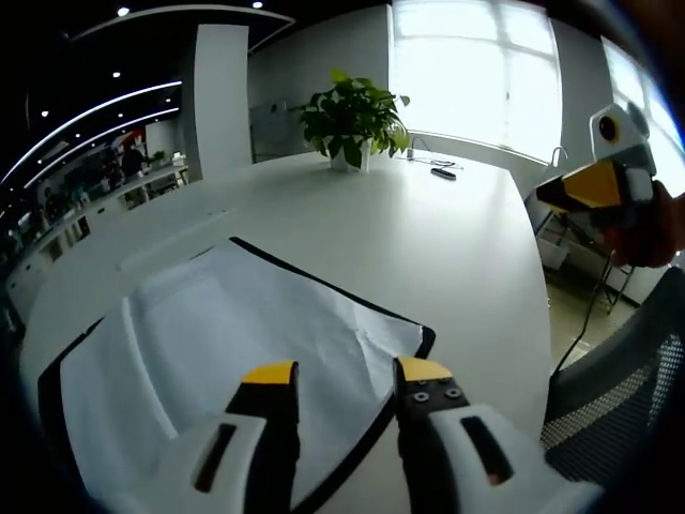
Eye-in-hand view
### Pixel (469, 220) or pixel (295, 273), which one's closer? Use a full sentence.
Of pixel (295, 273) and pixel (469, 220), the camera is closer to pixel (295, 273).

### what depth is pixel (167, 335) at
Report lengths in inches. Use a full sentence.
The distance between the camera and pixel (167, 335) comes out to 5.7 inches.

### Does pixel (461, 368) or pixel (203, 190) sit farther from the camera? Use a full sentence.
Of pixel (461, 368) and pixel (203, 190), the more distant from the viewpoint is pixel (203, 190).

